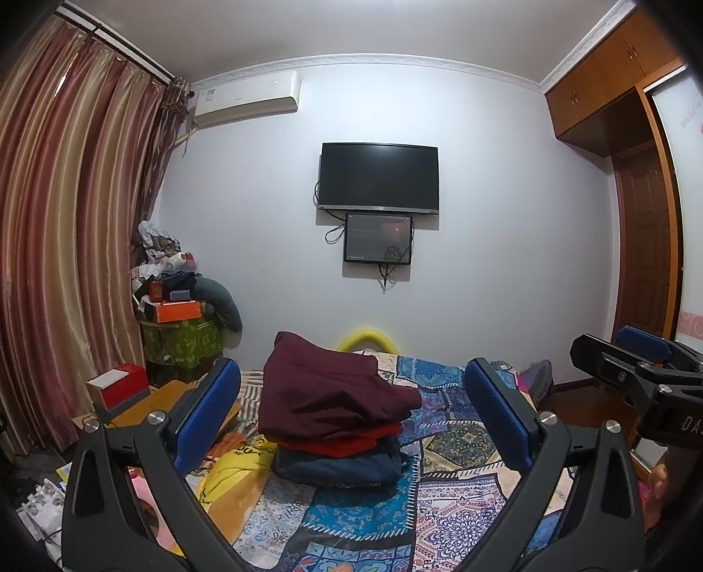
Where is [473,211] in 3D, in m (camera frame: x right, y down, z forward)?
(0.777, -0.469, 1.553)

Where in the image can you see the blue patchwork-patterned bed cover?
[439, 519]

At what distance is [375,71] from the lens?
1.482 metres

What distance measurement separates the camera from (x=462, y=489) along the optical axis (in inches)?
14.95

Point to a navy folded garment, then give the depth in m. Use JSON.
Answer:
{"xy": [342, 466], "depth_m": 0.404}

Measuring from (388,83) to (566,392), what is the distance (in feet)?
8.986

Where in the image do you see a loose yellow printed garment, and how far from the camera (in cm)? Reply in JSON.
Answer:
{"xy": [237, 461], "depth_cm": 45.3}

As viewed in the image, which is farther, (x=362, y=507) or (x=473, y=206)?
(x=473, y=206)

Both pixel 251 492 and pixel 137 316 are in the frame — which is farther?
pixel 137 316

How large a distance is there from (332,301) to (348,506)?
1.310 metres

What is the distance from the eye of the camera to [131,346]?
1229mm

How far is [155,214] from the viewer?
1646 millimetres

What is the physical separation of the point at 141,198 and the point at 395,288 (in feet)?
6.123

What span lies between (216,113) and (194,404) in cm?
211.7

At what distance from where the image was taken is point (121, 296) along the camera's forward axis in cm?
119.8

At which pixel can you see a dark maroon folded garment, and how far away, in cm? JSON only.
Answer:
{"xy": [329, 391], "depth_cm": 45.6}

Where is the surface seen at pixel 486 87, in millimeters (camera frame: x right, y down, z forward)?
(1015, -1487, 1438)

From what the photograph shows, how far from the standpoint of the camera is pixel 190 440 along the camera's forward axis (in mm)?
72

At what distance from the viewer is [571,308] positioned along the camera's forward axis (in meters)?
1.557

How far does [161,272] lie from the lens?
135.7cm

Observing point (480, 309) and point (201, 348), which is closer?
point (201, 348)
